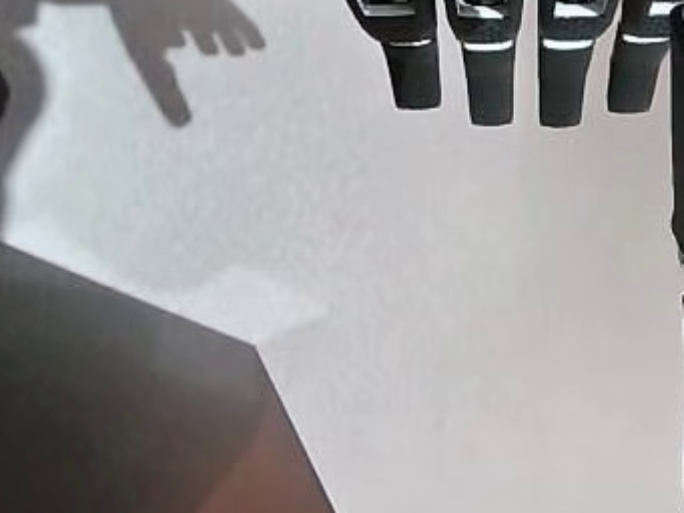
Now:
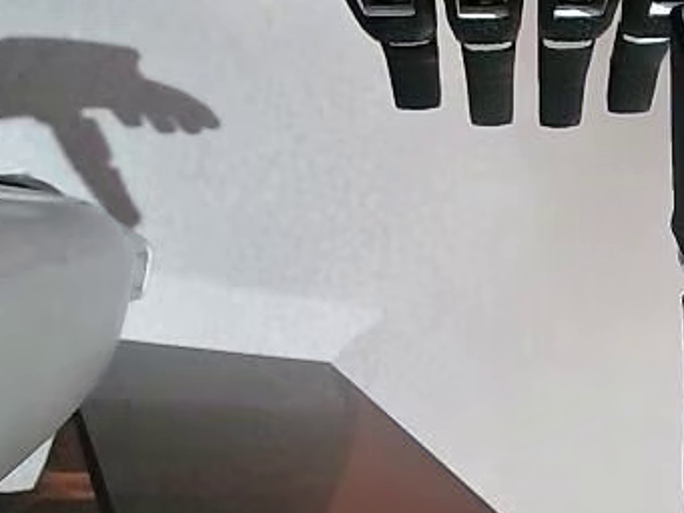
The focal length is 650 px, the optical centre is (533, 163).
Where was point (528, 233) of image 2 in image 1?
[507, 272]
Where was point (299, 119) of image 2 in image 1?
[309, 86]
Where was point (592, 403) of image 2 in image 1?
[519, 468]
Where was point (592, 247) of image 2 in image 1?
[568, 305]
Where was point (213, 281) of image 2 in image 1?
[163, 225]
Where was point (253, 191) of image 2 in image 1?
[236, 145]
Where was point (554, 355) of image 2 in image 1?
[495, 406]
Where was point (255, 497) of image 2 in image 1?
[105, 487]
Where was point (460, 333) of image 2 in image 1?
[404, 355]
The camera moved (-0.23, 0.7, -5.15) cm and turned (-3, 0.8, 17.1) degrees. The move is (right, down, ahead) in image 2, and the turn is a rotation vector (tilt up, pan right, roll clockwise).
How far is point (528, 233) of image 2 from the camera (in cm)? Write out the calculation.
Same point in image 1: (507, 272)
Lens distortion: small
Corrected for the turn = (507, 272) rotated by (3, -0.8, -17.1) degrees = (526, 242)
Parallax in y = 242 - 233 = 9 px, too small to triangulate
Estimated depth: about 100.0 cm
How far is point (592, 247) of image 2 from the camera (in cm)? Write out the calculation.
Same point in image 1: (568, 305)
Lens distortion: small
Corrected for the turn = (568, 305) rotated by (3, -0.8, -17.1) degrees = (594, 255)
Parallax in y = 255 - 247 = 8 px, too small to triangulate
Estimated depth: about 110.8 cm
